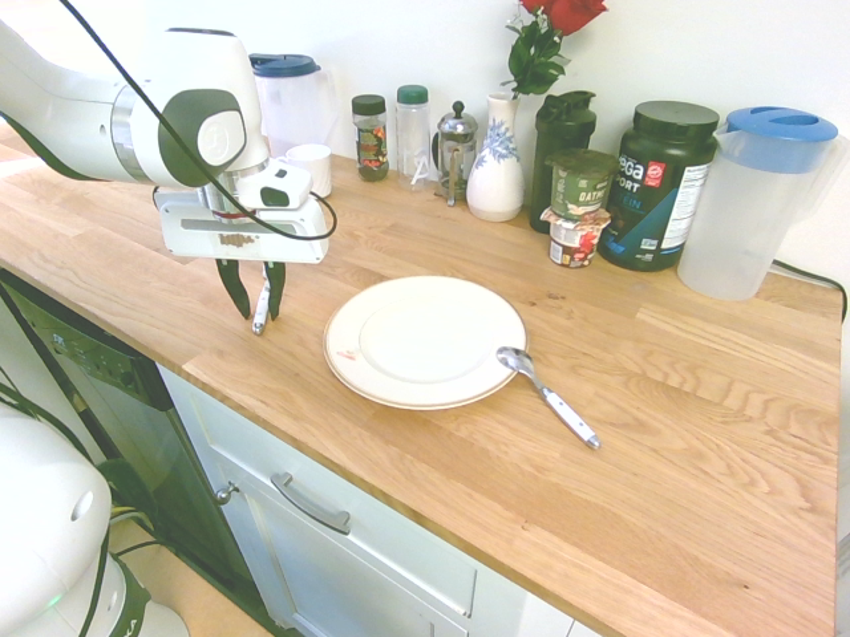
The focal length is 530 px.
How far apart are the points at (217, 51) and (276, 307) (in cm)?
31.0
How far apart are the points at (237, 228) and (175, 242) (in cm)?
8.3
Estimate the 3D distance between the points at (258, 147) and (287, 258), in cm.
13.2
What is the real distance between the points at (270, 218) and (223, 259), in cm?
10.1
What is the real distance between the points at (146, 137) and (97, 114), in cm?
5.1
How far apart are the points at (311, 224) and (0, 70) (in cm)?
29.3
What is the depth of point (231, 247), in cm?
64.0
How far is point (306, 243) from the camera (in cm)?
62.6
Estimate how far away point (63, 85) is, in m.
0.460
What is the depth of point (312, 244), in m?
0.623
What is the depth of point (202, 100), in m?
0.462
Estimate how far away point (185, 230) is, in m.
0.632
